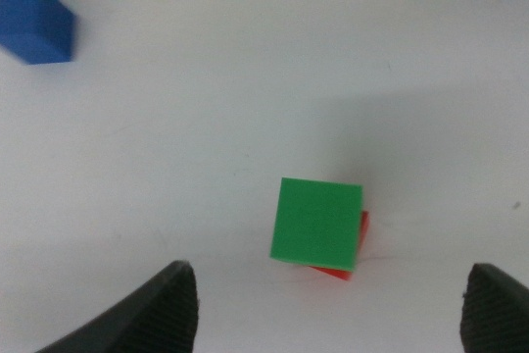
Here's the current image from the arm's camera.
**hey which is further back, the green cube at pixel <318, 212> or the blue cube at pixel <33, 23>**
the blue cube

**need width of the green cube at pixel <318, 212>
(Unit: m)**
I'd say 0.050 m.

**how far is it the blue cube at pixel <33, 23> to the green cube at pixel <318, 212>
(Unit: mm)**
That's roughly 310 mm.

